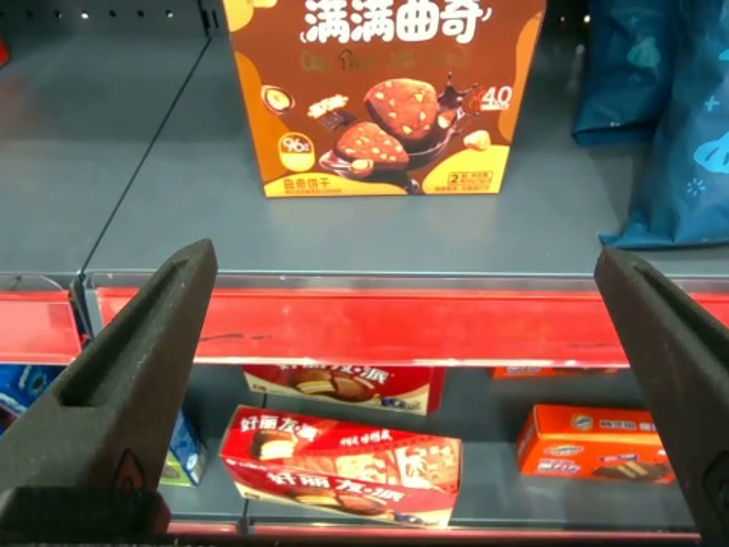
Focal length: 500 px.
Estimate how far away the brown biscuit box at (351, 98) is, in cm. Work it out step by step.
Actual size ≈ 12.7 cm
Edge pixels: (245, 98), (521, 98)
Size in the image = 521 - 245 = 276 px
Distance from the camera = focal length × actual size / size in the image = 500 × 12.7 / 276 = 23.0 cm
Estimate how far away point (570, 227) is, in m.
0.257
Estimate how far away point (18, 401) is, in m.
0.541
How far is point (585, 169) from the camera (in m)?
0.291
